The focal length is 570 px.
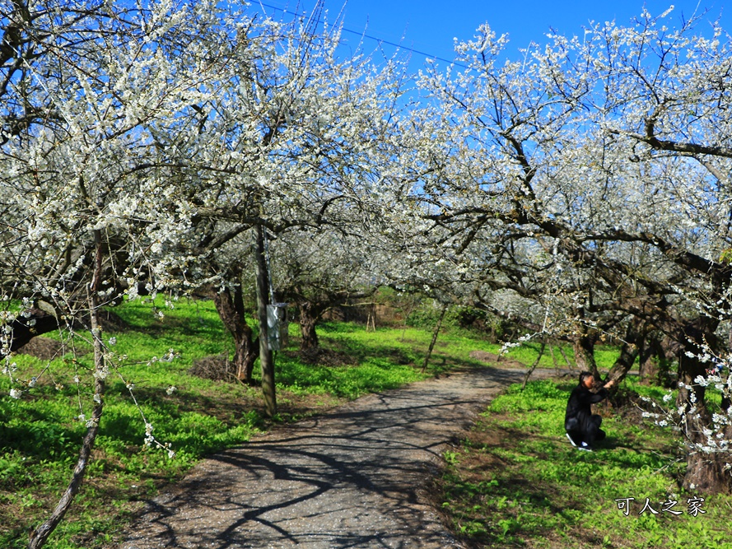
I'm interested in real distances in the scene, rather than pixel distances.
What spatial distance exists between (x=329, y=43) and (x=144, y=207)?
4747mm

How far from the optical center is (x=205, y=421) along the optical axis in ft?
29.8

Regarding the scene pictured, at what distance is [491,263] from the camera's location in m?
9.28

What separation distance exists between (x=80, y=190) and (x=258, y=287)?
5792 mm

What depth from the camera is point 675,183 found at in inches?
321

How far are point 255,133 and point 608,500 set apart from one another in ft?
20.7

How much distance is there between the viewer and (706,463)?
7.37m

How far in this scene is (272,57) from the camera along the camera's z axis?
7390 millimetres

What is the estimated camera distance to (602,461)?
900cm

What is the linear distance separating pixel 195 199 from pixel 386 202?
253 cm

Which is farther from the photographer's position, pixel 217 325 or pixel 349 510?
pixel 217 325

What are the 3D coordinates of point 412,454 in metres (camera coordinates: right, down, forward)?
(0.68, 2.67, 8.40)

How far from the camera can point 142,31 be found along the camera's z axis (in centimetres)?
548

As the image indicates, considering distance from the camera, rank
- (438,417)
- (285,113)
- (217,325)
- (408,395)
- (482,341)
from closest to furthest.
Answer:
(285,113)
(438,417)
(408,395)
(217,325)
(482,341)

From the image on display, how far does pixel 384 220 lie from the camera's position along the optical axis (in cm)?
798

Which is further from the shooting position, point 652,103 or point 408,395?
point 408,395

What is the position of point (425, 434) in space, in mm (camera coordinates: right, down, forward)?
(1015, 2746, 9774)

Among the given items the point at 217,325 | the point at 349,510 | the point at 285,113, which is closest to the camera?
the point at 349,510

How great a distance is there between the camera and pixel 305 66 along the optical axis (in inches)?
294

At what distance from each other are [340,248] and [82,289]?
10175 millimetres

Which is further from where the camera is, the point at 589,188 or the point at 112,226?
the point at 589,188

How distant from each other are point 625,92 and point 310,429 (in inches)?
274

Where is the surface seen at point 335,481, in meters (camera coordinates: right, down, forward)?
(-0.38, 2.56, 7.02)
